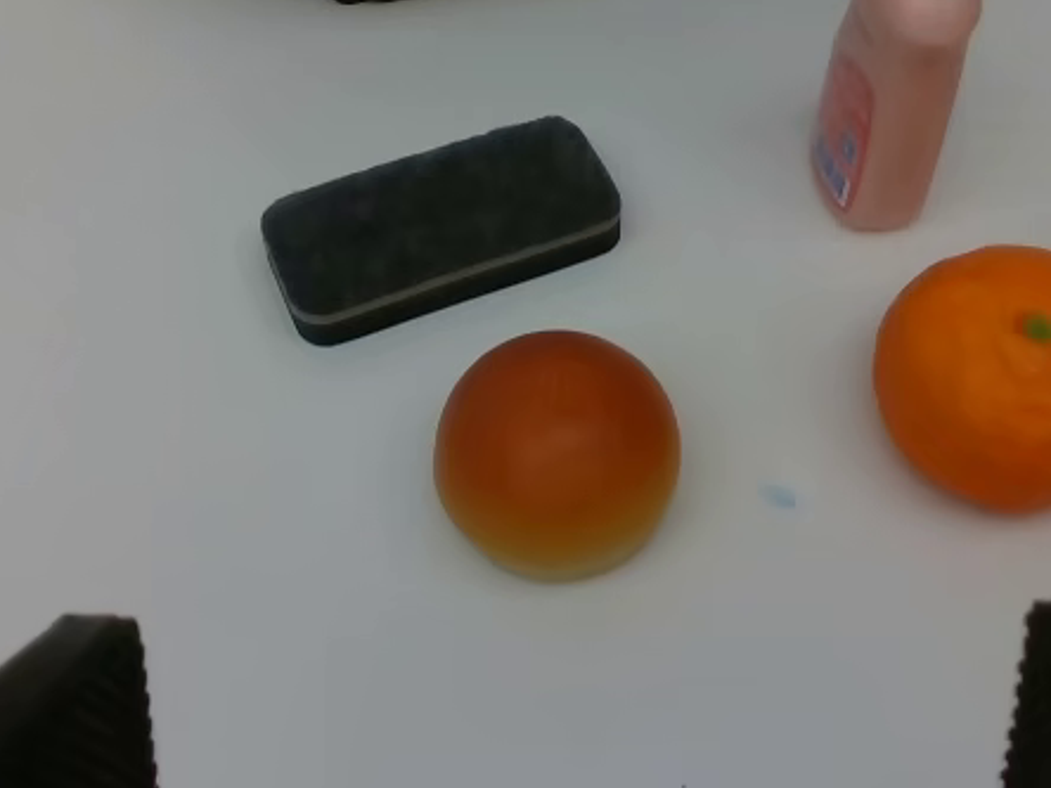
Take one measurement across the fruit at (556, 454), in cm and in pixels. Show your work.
Actual size ≈ 6.0 cm
Edge pixels: (447, 400), (665, 509)
Size in the image = sqrt((665 - 447)^2 + (509 - 400)^2) = 244 px
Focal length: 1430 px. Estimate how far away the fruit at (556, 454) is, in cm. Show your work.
Depth = focal length * actual size / size in the image = 1430 * 6.0 / 244 = 35.2 cm
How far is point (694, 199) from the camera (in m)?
0.452
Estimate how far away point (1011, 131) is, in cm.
47.5
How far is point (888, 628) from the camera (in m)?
0.360
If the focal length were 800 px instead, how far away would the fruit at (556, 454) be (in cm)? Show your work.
Depth = focal length * actual size / size in the image = 800 * 6.0 / 244 = 19.7 cm
